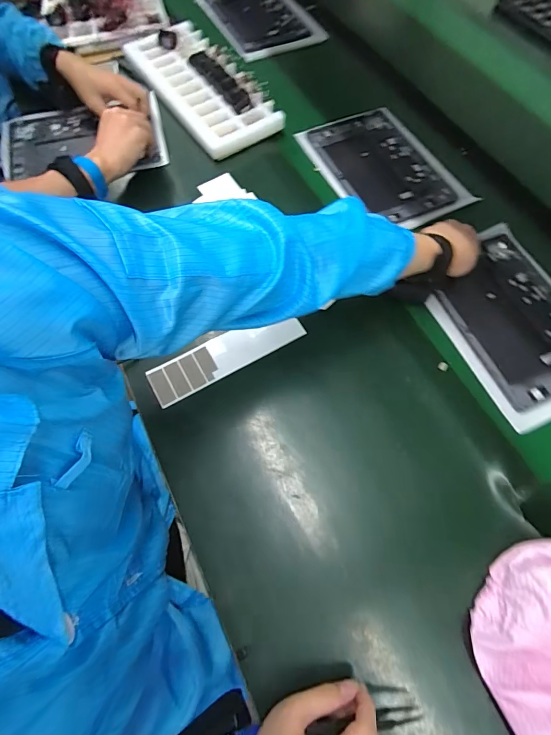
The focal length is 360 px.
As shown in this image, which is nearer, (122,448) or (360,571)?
(122,448)

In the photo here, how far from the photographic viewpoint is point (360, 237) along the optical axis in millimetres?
383

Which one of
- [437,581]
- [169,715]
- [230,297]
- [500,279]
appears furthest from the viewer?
[500,279]

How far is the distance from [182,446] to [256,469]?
97mm

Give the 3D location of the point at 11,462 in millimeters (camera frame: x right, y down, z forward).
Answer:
(-140, 50, 193)

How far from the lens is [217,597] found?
15.21 inches

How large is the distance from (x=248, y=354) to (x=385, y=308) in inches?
8.20

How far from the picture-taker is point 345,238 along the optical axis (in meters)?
0.375

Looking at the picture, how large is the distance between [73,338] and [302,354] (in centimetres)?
32.9

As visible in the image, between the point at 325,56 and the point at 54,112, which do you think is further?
the point at 325,56

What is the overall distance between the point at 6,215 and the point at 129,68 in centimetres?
79.3

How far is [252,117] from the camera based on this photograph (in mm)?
654

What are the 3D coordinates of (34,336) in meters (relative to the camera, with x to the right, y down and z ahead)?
(-0.128, -0.016, 0.194)

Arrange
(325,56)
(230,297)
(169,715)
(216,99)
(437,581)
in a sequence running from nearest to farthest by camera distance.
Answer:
(230,297) < (437,581) < (169,715) < (216,99) < (325,56)

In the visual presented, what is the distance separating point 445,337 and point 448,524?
24.3 centimetres

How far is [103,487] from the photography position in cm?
29.5

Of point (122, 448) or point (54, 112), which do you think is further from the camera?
point (54, 112)

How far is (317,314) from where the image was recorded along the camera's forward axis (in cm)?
51.8

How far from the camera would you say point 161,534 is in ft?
1.438

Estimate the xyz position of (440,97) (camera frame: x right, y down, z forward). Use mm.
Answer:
(365, -597, 809)

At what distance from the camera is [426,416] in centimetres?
46.0

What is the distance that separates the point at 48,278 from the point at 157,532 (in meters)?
0.331

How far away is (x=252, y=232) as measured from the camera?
330 mm
